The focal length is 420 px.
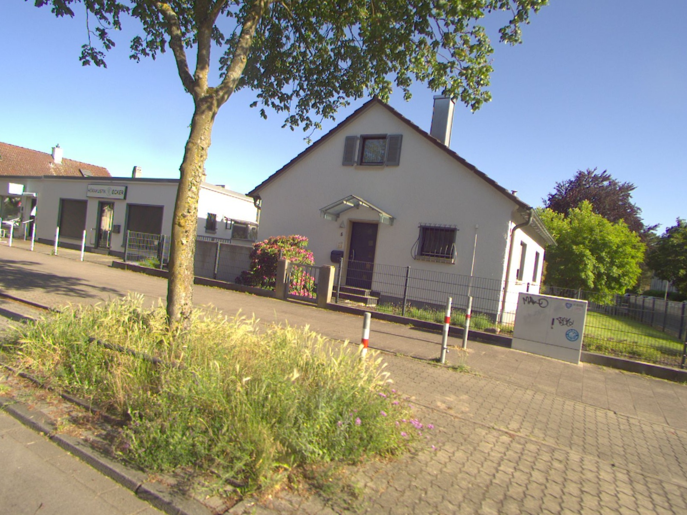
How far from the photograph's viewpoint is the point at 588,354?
753 centimetres

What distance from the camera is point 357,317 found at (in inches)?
379

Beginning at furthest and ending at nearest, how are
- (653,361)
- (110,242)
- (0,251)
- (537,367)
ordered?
1. (110,242)
2. (0,251)
3. (653,361)
4. (537,367)

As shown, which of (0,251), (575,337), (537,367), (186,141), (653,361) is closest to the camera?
(186,141)

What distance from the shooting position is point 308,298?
39.9 feet

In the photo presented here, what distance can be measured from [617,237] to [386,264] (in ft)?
56.1

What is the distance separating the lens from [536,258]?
18.2 m

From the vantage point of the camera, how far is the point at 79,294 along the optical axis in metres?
8.94

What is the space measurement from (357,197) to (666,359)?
8.71 metres

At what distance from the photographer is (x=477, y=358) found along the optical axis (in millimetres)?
6945

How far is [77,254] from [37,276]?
30.4 feet

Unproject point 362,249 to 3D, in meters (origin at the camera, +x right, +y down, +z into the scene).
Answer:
(0.59, -0.22, 13.38)

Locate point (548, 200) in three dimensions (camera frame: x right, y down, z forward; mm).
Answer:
(21324, -5676, 44192)

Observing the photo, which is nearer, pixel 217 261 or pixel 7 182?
pixel 217 261

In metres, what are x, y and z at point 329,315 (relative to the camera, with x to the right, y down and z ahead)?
(-0.32, 1.28, 9.66)

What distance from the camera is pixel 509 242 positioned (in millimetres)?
11082

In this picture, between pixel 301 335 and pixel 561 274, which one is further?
pixel 561 274

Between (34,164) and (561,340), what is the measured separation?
3908 centimetres

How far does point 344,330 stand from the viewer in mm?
8169

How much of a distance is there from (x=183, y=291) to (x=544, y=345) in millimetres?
6219

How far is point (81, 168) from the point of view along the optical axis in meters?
37.2

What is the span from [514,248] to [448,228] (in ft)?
6.09

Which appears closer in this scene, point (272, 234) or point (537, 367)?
point (537, 367)
